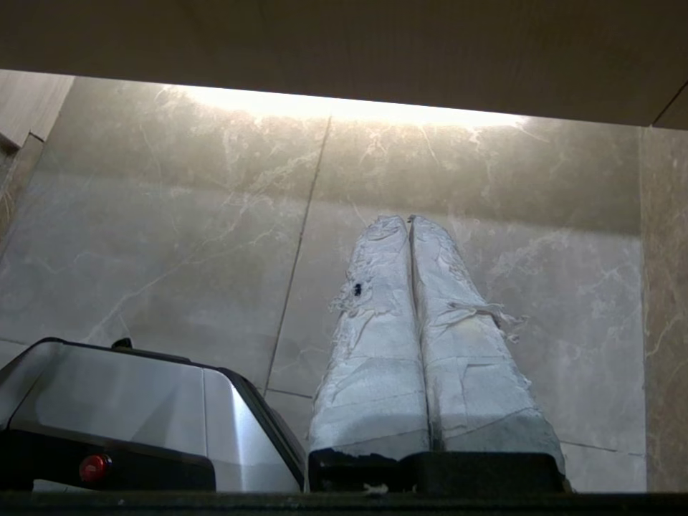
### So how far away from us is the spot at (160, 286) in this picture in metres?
approx. 0.826m

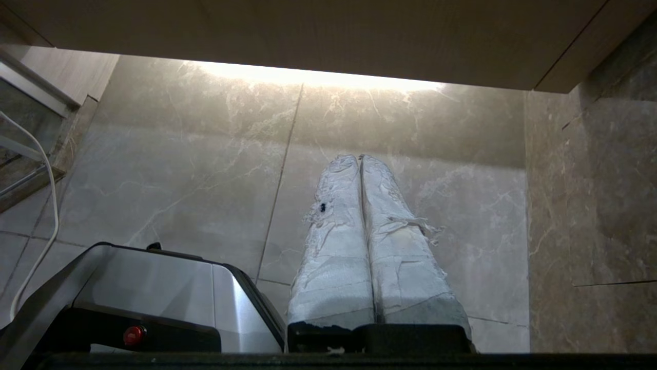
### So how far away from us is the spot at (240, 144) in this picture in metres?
approx. 0.854m

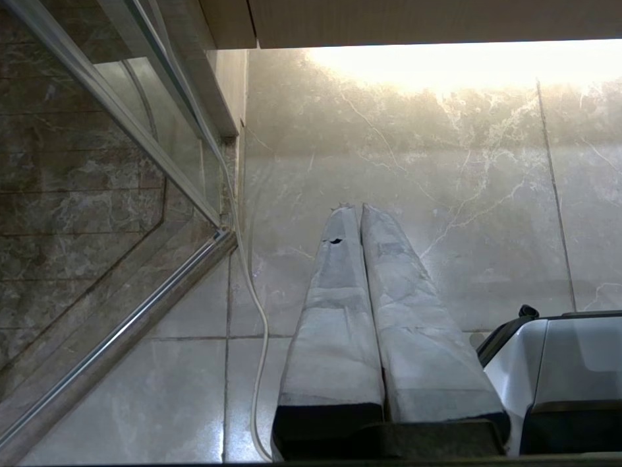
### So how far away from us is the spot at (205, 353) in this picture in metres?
approx. 0.723m

